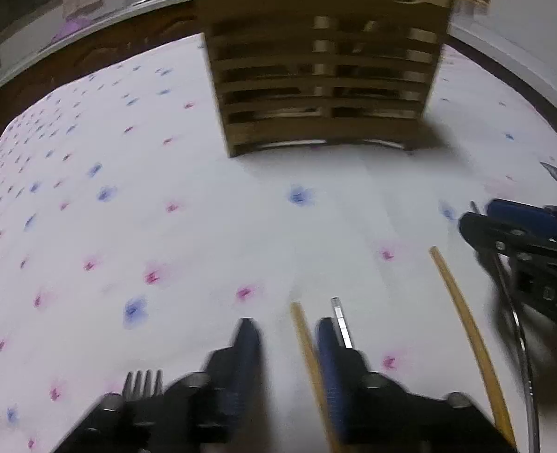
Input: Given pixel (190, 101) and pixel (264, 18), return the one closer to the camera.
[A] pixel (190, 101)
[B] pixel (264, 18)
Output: B
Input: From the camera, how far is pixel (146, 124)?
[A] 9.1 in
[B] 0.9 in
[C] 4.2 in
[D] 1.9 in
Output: A
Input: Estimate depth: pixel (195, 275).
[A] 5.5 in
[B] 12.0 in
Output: A
